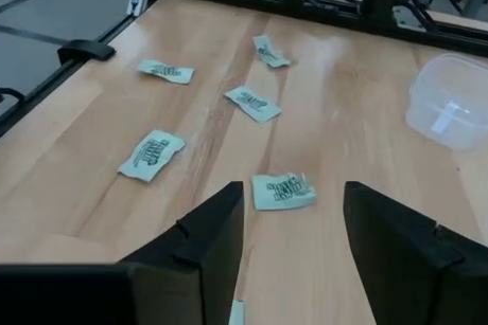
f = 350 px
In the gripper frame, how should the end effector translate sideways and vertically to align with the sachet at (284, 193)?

1cm to the right; 9cm down.

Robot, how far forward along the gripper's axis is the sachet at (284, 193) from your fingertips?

Approx. 16cm.

